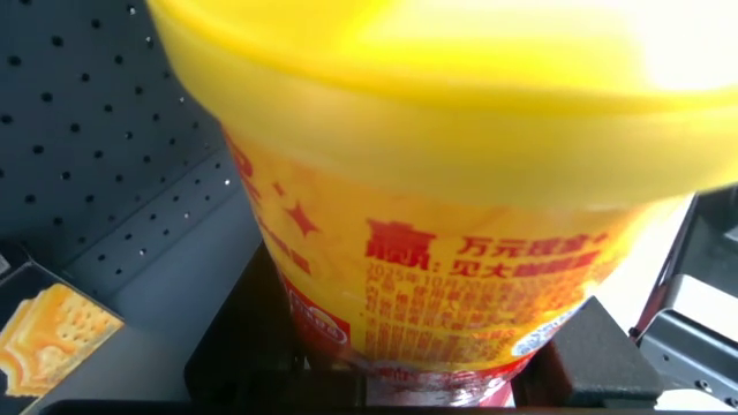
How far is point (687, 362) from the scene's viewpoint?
367mm

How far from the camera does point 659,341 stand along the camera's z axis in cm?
37.6

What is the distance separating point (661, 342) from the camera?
375 millimetres

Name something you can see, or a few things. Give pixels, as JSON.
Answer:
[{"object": "can", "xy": [462, 231]}]
